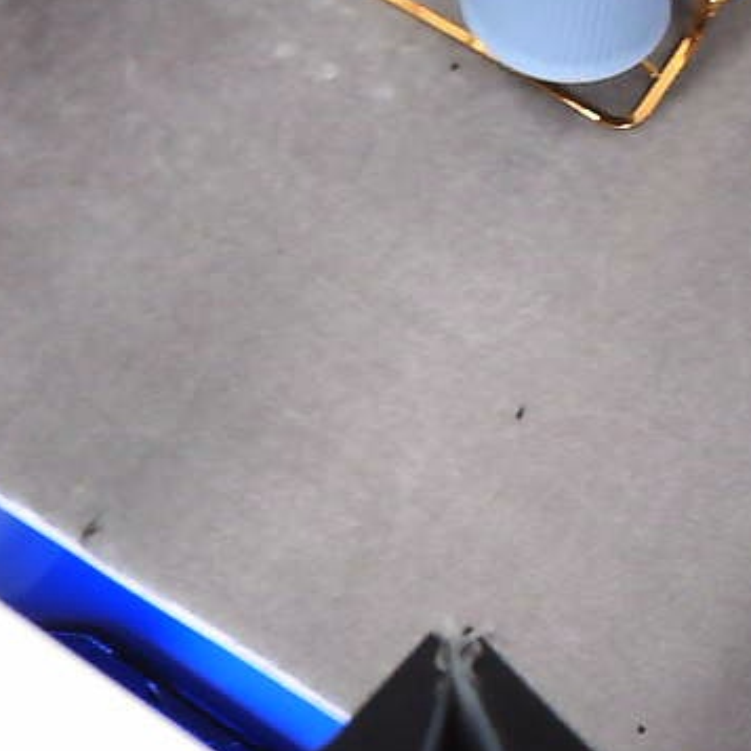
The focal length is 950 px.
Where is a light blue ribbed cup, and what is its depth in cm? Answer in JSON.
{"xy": [556, 24], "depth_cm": 34.2}
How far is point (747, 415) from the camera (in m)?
0.368
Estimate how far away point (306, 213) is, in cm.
38.7
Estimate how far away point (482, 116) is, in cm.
40.6
